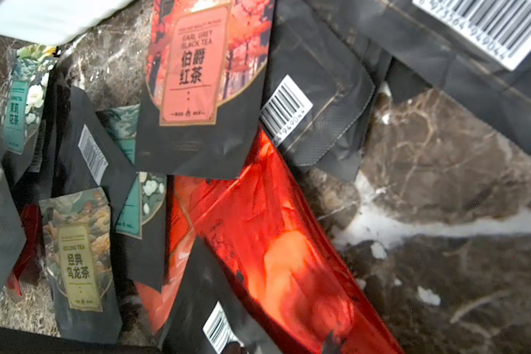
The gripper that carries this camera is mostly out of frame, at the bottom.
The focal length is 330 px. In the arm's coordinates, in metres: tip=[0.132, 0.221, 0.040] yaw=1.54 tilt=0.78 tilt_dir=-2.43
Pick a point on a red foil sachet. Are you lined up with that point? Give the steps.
Red foil sachet: pixel (293, 270)
Spot straight below the gripper: (303, 332)
Gap right in the picture ≈ -0.004 m
Gap up in the picture ≈ 0.019 m
Picture right, in the arm's axes = (cos(yaw), sin(yaw)) = (cos(1.54), sin(1.54)) = (0.031, 1.000)
Picture up, in the arm's axes = (-sin(yaw), cos(yaw)) = (-1.000, 0.031)
Move = gap right × picture right + gap up × picture up = -0.004 × (0.031, 1.000) + 0.019 × (-1.000, 0.031) = (-0.019, -0.003) m
Target = tip + move = (0.132, 0.221) + (-0.019, -0.003) = (0.113, 0.218) m
Distance to move = √((-0.019)² + (-0.003)²) = 0.019 m
Lined up (within 0.02 m)? 0.019 < 0.02, so yes
